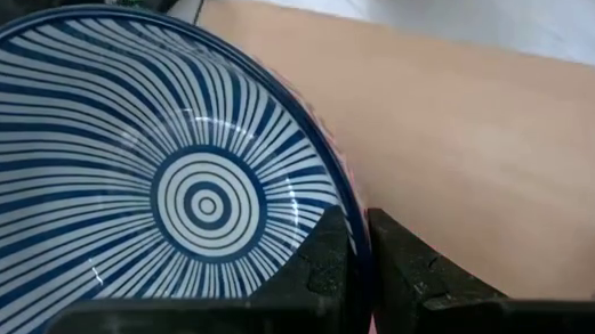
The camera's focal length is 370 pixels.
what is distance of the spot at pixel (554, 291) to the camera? The spot at pixel (554, 291) appears at a camera distance of 13.6 cm.
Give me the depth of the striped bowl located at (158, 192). The striped bowl located at (158, 192) is at a depth of 15.5 cm.
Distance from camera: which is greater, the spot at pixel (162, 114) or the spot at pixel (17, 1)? Of the spot at pixel (162, 114) and the spot at pixel (17, 1), the camera is farther from the spot at pixel (17, 1).
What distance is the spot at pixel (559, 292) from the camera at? The camera's distance to the spot at pixel (559, 292) comes out to 13.5 cm.
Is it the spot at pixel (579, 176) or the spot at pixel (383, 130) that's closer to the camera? Between the spot at pixel (579, 176) and the spot at pixel (383, 130), the one more in the foreground is the spot at pixel (579, 176).
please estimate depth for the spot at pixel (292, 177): The depth of the spot at pixel (292, 177) is 13.3 cm.
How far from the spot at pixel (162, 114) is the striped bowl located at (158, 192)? Measured point to point, the striped bowl located at (158, 192) and the spot at pixel (162, 114) are 3.3 cm apart.
